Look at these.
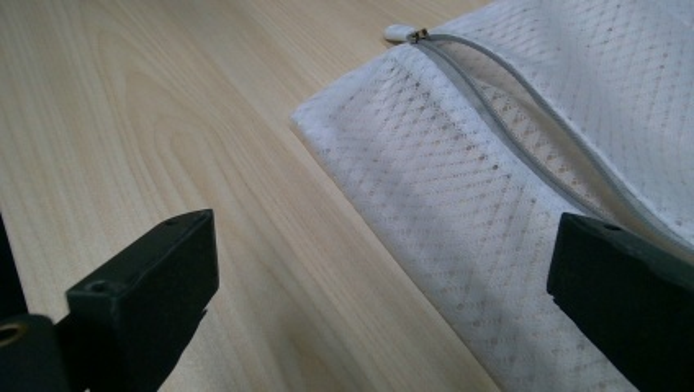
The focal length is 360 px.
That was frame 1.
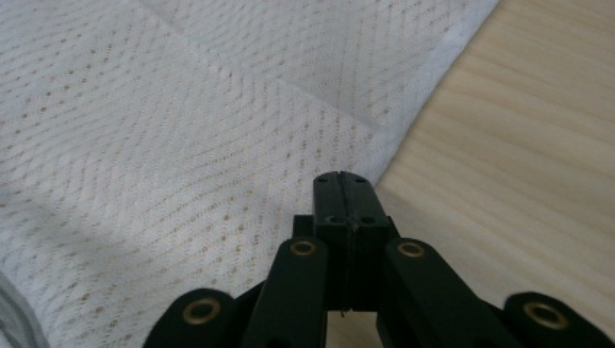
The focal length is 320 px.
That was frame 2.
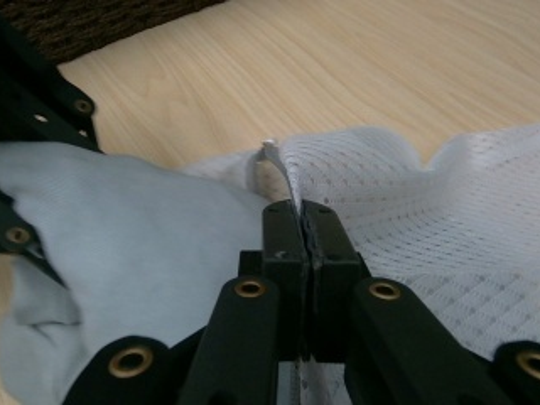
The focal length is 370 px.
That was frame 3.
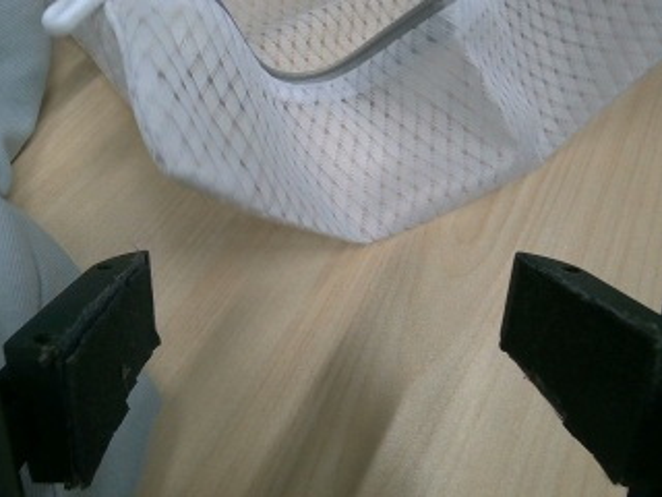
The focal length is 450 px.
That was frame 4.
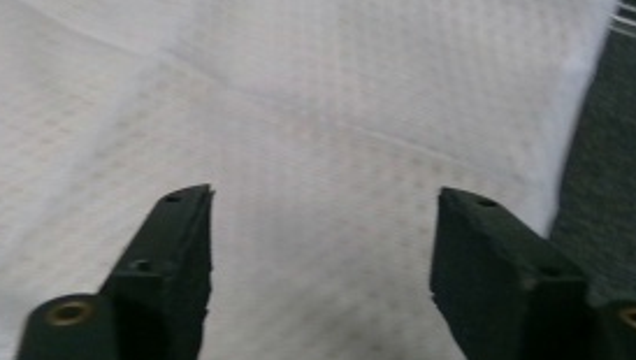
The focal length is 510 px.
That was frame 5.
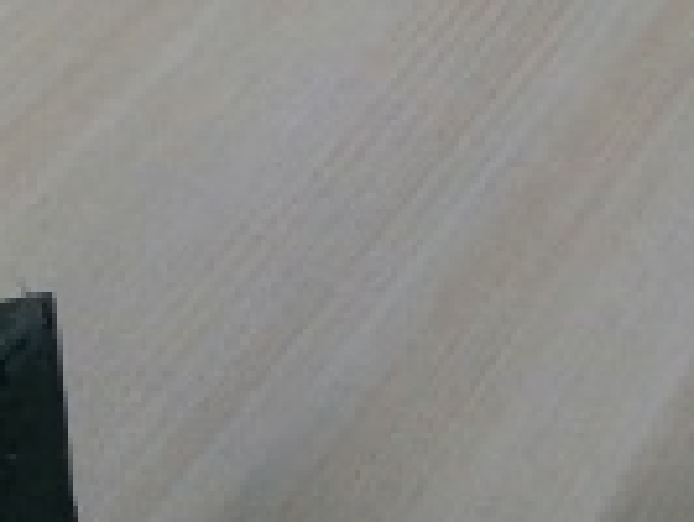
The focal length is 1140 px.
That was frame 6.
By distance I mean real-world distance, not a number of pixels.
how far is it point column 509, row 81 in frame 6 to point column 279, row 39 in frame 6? around 3.2 centimeters
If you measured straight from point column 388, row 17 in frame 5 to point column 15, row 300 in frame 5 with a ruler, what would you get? around 17.0 centimeters
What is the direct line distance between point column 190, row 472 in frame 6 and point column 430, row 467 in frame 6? around 2.7 centimeters
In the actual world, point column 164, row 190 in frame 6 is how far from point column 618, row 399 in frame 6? around 6.2 centimeters
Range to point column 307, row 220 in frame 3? around 10.4 centimeters
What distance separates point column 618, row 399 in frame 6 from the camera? around 13.3 centimeters
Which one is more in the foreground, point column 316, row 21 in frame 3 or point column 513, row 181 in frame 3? point column 513, row 181 in frame 3
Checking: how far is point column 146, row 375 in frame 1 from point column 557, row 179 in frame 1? around 14.2 centimeters
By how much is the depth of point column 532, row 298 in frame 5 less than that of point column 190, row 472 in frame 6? 5.6 centimeters
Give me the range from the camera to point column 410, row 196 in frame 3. around 21.5 centimeters
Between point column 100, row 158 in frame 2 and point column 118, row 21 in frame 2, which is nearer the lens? point column 100, row 158 in frame 2
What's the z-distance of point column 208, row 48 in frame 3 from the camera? around 32.2 centimeters
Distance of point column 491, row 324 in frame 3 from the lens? around 18.9 centimeters
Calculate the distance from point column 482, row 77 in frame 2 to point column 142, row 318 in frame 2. around 16.0 centimeters
